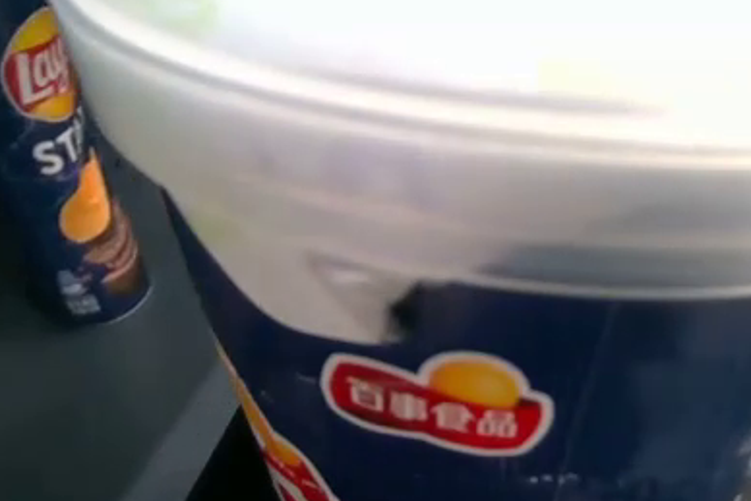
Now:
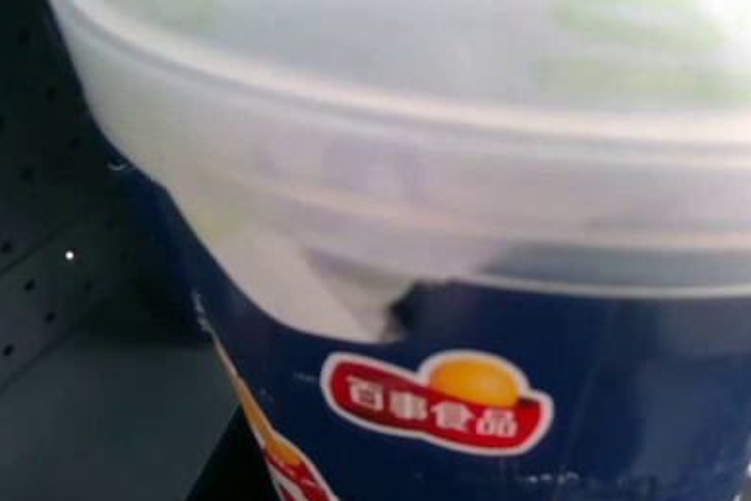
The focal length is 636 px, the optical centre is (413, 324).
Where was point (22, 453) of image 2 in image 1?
out of view
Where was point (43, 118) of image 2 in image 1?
out of view
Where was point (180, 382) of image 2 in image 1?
[58, 360]
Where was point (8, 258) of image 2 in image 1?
out of view
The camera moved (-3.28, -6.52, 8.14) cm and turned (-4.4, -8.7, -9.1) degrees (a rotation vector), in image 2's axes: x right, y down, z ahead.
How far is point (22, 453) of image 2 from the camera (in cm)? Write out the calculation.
In image 1: out of view, so can't triangulate
Depth: about 28.2 cm
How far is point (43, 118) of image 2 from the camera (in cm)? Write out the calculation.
In image 1: out of view, so can't triangulate
Depth: about 26.5 cm
